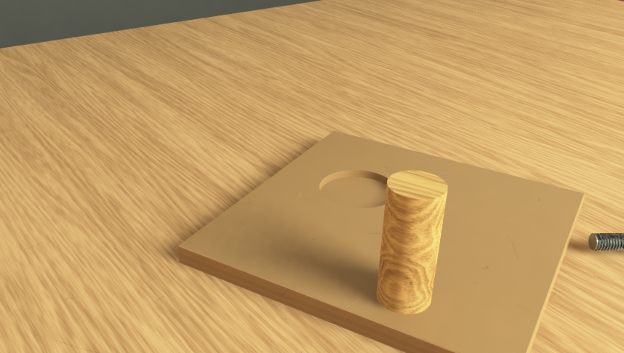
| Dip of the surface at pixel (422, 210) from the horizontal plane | 90 degrees |
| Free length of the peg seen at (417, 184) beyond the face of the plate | 1.9 inches |
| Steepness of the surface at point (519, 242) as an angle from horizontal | 0 degrees |
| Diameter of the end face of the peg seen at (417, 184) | 0.8 inches |
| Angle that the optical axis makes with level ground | 28 degrees |
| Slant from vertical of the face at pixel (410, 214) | 0 degrees |
